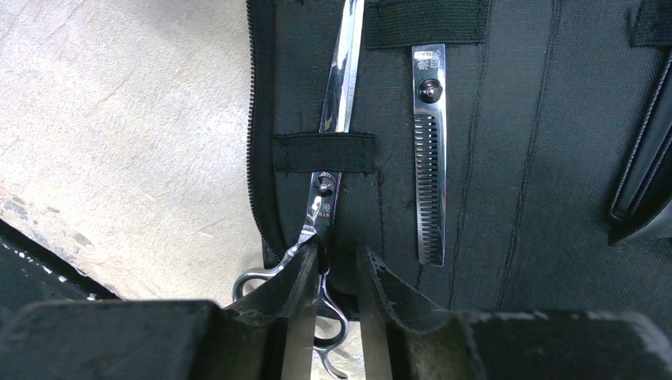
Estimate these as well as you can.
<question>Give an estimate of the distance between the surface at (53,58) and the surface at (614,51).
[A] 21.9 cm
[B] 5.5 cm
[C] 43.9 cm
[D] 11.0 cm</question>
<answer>[A]</answer>
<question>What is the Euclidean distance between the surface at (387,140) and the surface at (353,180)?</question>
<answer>2.1 cm</answer>
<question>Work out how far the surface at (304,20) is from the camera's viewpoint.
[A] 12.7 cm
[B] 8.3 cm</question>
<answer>[A]</answer>
